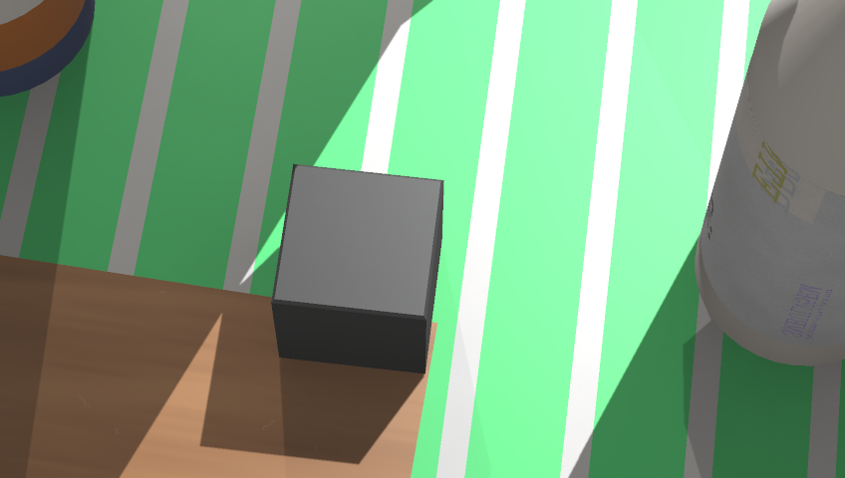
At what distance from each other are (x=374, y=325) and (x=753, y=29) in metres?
0.161

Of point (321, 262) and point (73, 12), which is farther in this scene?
point (73, 12)

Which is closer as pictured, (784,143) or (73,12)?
(784,143)

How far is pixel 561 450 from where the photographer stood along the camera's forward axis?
23.80 inches

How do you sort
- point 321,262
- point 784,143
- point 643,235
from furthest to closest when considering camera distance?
point 643,235
point 321,262
point 784,143

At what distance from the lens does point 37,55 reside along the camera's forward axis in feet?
2.087

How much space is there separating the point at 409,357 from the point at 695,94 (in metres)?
0.123

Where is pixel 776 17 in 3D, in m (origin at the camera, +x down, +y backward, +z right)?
(-0.052, -0.510, 0.082)

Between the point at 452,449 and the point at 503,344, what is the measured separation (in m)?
0.034

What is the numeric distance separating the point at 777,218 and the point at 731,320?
0.071m

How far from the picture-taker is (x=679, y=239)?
63.1 cm

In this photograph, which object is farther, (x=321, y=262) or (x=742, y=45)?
(x=742, y=45)

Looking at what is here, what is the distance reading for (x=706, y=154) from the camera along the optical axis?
0.642m

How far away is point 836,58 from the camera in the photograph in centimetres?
49.0

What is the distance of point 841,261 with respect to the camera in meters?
0.549

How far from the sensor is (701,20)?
2.169 ft

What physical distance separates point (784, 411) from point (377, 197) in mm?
129

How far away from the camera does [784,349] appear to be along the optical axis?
0.606 meters

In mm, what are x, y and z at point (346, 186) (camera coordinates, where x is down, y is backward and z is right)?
(-14, -591, -21)

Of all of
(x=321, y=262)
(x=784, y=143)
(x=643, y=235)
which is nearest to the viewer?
(x=784, y=143)

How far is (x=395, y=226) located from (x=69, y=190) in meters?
0.108

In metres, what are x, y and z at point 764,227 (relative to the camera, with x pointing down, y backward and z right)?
(-0.003, -0.553, 0.086)

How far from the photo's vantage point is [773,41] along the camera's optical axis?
20.00 inches
